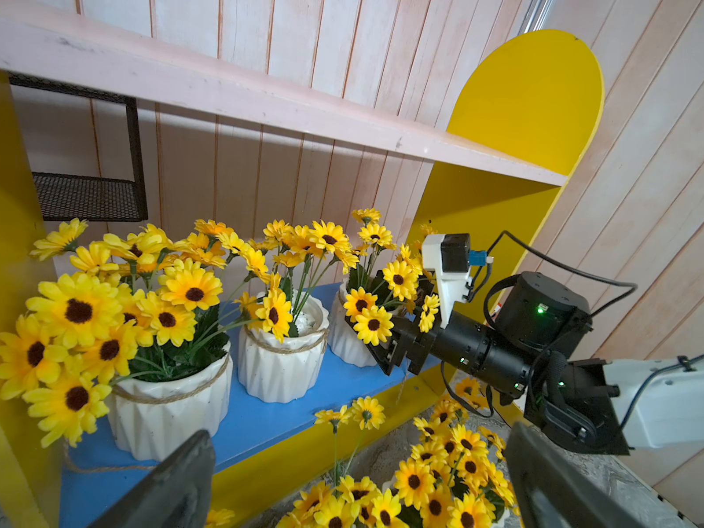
Q1. How far into the scene is the spot at x=526, y=275, counting from the camera, in mm? Just the number.
A1. 286

Q2. how far away is the spot at x=529, y=344 from the camera in this shot
In mm, please. Just the number.
A2. 281

Q3. If I'm looking through this camera, how far away is the spot at x=480, y=394, in mm? Just the number.
A3. 418

Q4. From where the camera stands, is the spot at x=502, y=177 or the spot at x=543, y=392 closer?
A4. spot at x=543, y=392

Q5. I want to know how far the spot at x=322, y=208 is from the camera. In mm, please. Just the number.
A5. 623

Q6. How far does the spot at x=557, y=174 lie from the point of view of this shot, in mm? Just the number.
A6. 337

Q7. Determine the distance from the spot at x=502, y=177 to the spot at x=529, y=344. In mm, please. Just the number.
A7. 232

Q8. distance from the spot at x=480, y=394 to the spot at x=526, y=275, in mm? Just the number.
A8. 211

